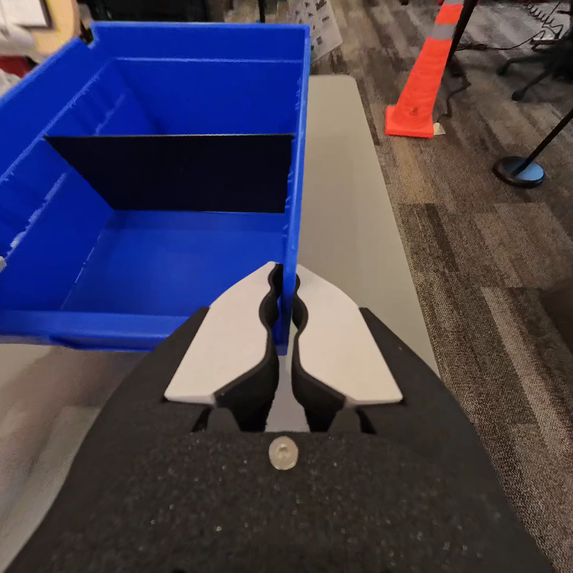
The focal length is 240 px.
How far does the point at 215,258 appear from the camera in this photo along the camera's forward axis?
22.0 centimetres

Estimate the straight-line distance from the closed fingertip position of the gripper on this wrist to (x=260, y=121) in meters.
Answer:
0.241

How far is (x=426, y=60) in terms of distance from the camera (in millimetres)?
1297

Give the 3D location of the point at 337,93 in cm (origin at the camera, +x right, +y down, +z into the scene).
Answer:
(9.8, -36.9, 45.9)

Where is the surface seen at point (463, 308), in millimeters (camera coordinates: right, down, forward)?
(716, 89, 973)

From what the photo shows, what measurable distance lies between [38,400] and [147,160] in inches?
8.88

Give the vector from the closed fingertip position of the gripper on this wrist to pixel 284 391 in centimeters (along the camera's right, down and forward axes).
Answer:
(-0.1, 10.1, 6.4)

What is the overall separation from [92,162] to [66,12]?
0.248 meters

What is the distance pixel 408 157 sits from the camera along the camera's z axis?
4.700ft

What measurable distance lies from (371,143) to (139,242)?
0.362 m

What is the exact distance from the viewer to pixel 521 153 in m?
1.425

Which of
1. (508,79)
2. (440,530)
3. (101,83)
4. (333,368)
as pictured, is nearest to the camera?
(440,530)

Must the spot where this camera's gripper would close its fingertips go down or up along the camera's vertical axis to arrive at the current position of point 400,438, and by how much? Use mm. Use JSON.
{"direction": "down", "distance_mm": 45}

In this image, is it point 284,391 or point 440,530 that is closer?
point 440,530

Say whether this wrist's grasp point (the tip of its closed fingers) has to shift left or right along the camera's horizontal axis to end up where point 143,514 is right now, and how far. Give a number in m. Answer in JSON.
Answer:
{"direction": "left", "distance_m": 0.024}

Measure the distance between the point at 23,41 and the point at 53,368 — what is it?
0.389 metres

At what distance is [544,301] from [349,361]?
1.374m

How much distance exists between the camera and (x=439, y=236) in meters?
1.147

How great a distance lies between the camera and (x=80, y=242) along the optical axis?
0.219m

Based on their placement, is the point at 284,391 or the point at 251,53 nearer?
the point at 284,391

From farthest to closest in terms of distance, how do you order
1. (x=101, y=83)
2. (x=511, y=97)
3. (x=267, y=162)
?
(x=511, y=97) → (x=101, y=83) → (x=267, y=162)

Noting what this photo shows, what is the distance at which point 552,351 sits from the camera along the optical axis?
886 millimetres

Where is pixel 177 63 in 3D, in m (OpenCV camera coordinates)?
(-0.112, -0.229, 0.247)

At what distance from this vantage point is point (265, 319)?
0.093m

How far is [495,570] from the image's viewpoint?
0.036 m

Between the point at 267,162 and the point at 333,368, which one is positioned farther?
the point at 267,162

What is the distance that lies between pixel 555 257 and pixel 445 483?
5.166 feet
